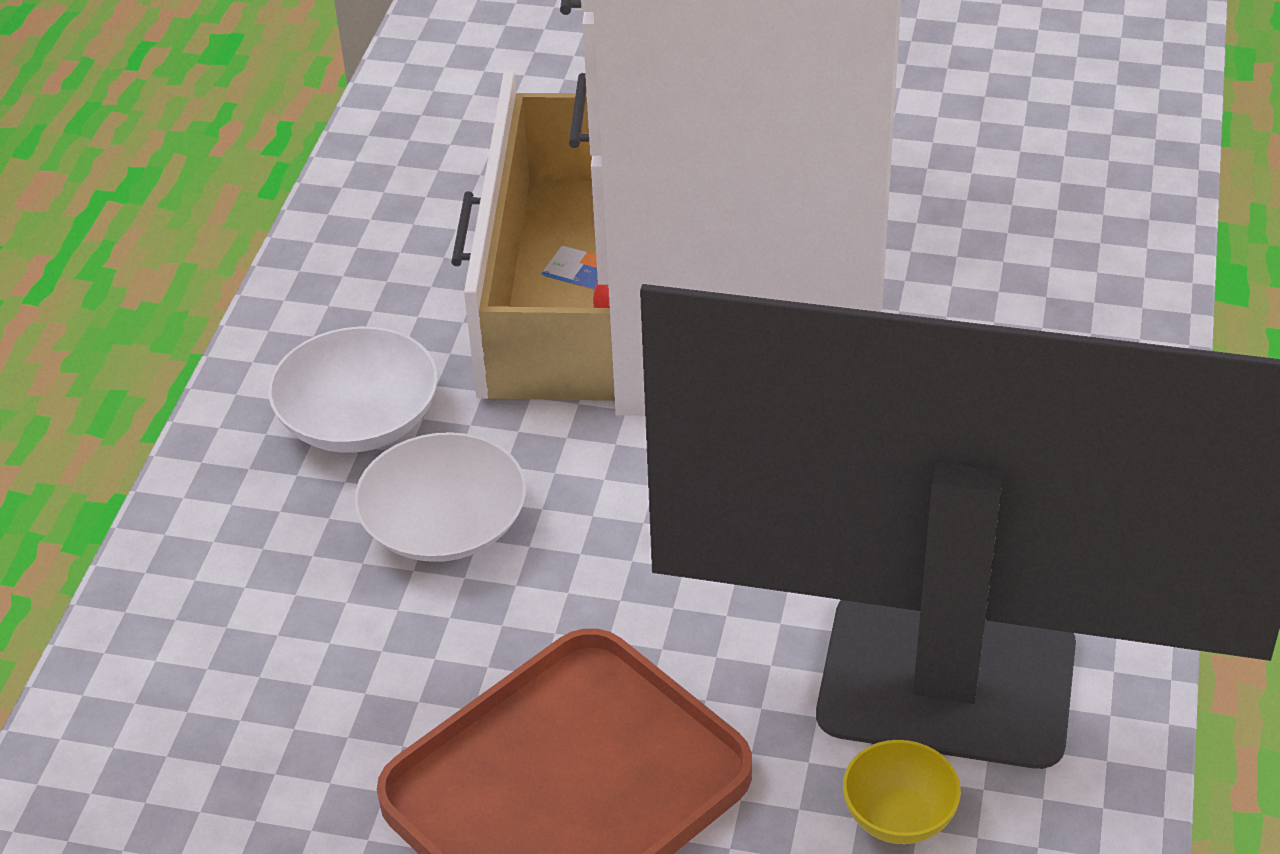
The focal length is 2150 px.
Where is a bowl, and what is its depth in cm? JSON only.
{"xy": [440, 496], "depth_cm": 211.9}
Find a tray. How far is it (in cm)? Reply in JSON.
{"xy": [569, 761], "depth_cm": 188.2}
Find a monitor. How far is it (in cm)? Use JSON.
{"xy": [962, 502], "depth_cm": 173.4}
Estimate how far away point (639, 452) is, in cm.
216.0
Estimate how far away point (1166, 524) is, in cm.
173.8
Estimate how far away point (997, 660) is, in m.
1.94
